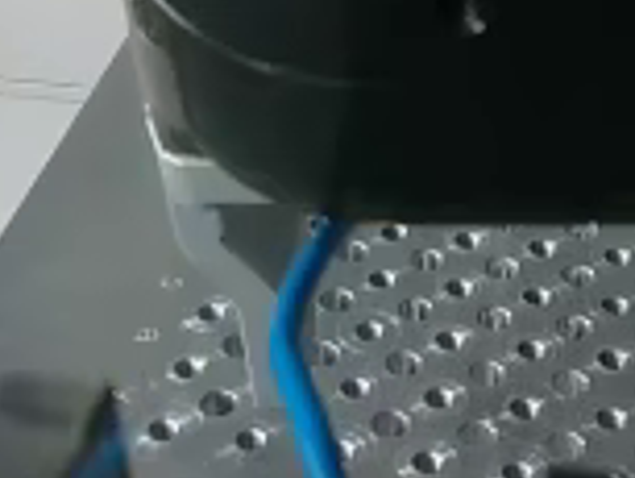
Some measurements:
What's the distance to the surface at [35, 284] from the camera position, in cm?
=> Its depth is about 32.6 centimetres.
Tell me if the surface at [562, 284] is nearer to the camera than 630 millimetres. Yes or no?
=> Yes.
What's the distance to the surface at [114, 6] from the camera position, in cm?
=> Close to 153.4 centimetres.
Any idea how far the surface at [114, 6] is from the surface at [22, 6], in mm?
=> I get 115 millimetres.
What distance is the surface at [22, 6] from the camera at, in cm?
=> Estimated at 156.3 centimetres.
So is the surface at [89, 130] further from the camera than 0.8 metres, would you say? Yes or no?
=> No.
